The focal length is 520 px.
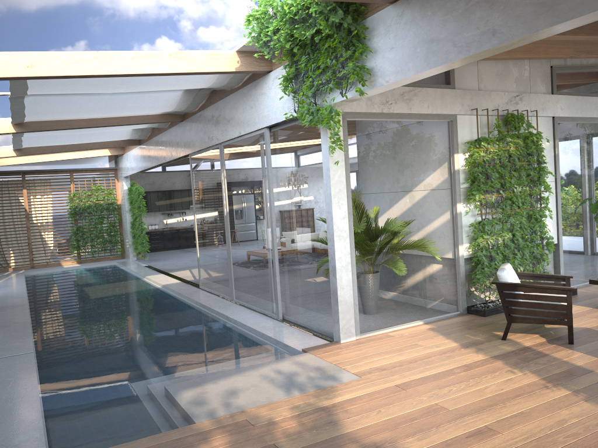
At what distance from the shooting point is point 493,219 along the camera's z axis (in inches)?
270

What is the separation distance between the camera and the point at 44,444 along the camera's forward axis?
3892 mm

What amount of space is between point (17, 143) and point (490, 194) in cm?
1036

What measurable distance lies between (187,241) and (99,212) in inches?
149

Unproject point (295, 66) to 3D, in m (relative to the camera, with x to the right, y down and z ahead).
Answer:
(-0.04, -1.86, 6.11)

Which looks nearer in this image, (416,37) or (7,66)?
(416,37)

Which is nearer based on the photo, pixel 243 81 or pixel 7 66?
pixel 7 66

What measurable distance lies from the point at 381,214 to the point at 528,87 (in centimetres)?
321

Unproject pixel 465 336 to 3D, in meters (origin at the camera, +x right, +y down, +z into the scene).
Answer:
(1.89, 1.28, 5.88)

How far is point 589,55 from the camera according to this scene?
7.30 m

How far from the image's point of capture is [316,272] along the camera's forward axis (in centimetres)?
650

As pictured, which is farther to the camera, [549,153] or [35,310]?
[35,310]

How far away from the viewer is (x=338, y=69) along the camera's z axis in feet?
17.3

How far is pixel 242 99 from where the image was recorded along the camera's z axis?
783cm

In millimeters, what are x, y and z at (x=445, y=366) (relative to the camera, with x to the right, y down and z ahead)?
(1406, 1367, 4958)

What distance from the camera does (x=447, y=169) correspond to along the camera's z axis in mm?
6782

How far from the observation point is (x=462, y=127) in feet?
22.6

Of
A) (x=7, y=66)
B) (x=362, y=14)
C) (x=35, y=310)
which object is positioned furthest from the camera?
(x=35, y=310)

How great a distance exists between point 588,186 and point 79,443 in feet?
26.0

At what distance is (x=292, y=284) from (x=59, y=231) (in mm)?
18183

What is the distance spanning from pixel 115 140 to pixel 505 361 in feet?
39.1

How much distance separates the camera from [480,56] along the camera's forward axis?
13.1 feet

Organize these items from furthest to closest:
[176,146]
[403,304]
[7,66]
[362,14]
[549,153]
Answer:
[176,146]
[549,153]
[403,304]
[7,66]
[362,14]
